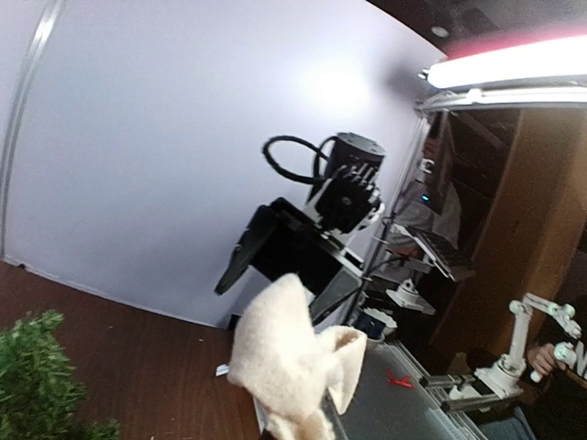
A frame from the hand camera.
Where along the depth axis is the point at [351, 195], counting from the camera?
~21.0 centimeters

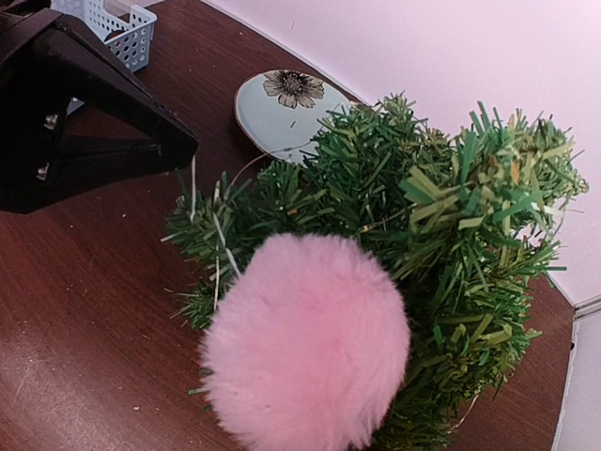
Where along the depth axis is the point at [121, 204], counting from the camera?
~30.6 centimeters

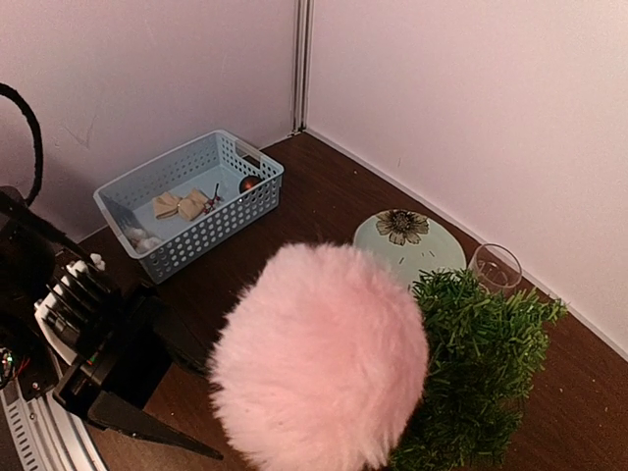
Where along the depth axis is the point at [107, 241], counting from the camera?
~53.1 centimeters

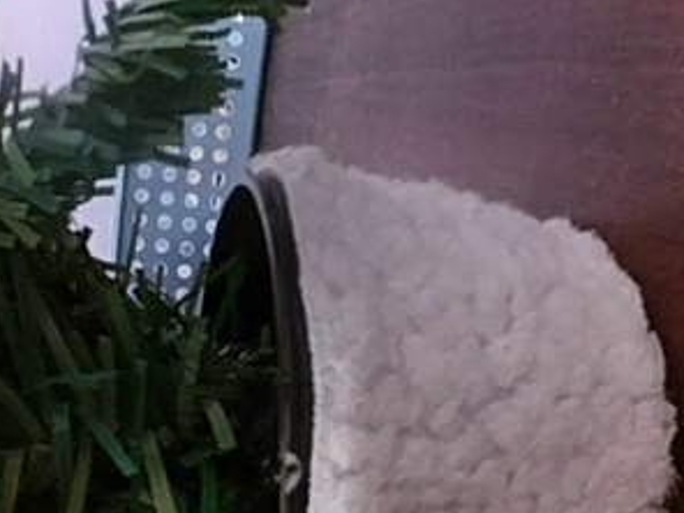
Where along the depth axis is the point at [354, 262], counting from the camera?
~10.6 centimeters

